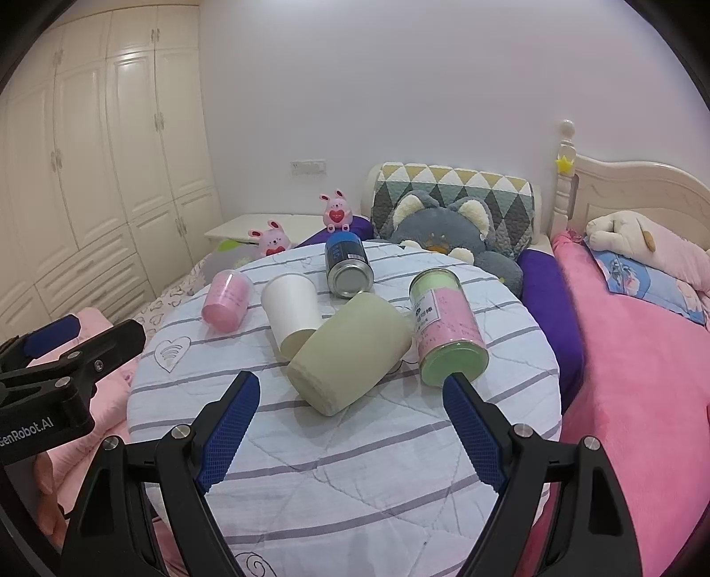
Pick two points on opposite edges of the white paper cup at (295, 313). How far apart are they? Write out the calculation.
True size ~ 5.6 cm
Edge pixels: (270, 323), (317, 305)
Apparent size = sqrt((317 - 270)**2 + (323 - 305)**2) = 50 px
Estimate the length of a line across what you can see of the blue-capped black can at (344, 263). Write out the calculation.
True size ~ 5.7 cm
Edge pixels: (327, 270), (366, 256)
Apparent size = sqrt((366 - 327)**2 + (270 - 256)**2) = 41 px
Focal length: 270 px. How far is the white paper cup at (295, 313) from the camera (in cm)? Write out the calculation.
Depth = focal length * true size / apparent size = 270 * 5.6 / 50 = 30.2 cm
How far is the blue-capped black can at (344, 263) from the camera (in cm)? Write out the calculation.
Depth = focal length * true size / apparent size = 270 * 5.7 / 41 = 37.5 cm
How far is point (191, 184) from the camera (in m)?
1.65
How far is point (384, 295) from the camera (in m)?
0.39
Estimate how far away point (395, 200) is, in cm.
104.4
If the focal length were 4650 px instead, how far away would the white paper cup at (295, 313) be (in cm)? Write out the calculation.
Depth = focal length * true size / apparent size = 4650 * 5.6 / 50 = 520.8 cm
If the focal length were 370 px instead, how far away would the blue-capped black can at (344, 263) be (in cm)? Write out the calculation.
Depth = focal length * true size / apparent size = 370 * 5.7 / 41 = 51.4 cm
